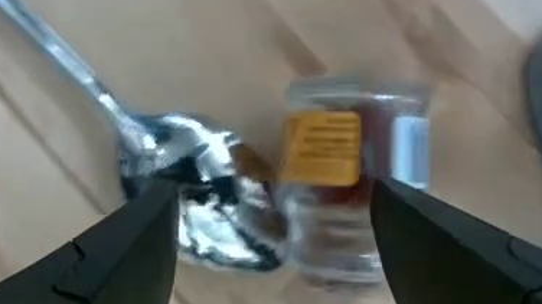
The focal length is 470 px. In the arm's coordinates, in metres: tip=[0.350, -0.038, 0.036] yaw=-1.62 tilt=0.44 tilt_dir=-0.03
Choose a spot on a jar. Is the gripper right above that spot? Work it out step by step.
Jar: at (356, 126)
Where the gripper would land: (280, 199)
Offset right in the image ≈ 0.018 m
Offset up in the image ≈ 0.019 m
Image right, in the arm's axes = (cos(yaw), sin(yaw)) = (cos(-1.62), sin(-1.62)) = (-0.049, -0.999)
Image up, in the arm's axes = (-sin(yaw), cos(yaw)) = (0.999, -0.049)
Move = offset right × image right + offset up × image up = 0.018 × (-0.049, -0.999) + 0.019 × (0.999, -0.049) = (0.018, -0.019) m
Target = tip + move = (0.350, -0.038) + (0.018, -0.019) = (0.368, -0.057) m
Distance to move = √(0.018² + (-0.019)²) = 0.026 m
Lined up (within 0.02 m)? 0.026 ≥ 0.02, so no
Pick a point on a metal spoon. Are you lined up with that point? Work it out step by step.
Metal spoon: at (175, 147)
Where the gripper would land: (280, 199)
Offset right in the image ≈ -0.032 m
Offset up in the image ≈ 0.014 m
Image right, in the arm's axes = (cos(yaw), sin(yaw)) = (cos(-1.62), sin(-1.62)) = (-0.049, -0.999)
Image up, in the arm's axes = (-sin(yaw), cos(yaw)) = (0.999, -0.049)
Move = offset right × image right + offset up × image up = -0.032 × (-0.049, -0.999) + 0.014 × (0.999, -0.049) = (0.016, 0.031) m
Target = tip + move = (0.350, -0.038) + (0.016, 0.031) = (0.366, -0.007) m
Distance to move = √(0.016² + 0.031²) = 0.035 m
Lined up (within 0.02 m)? 0.035 ≥ 0.02, so no
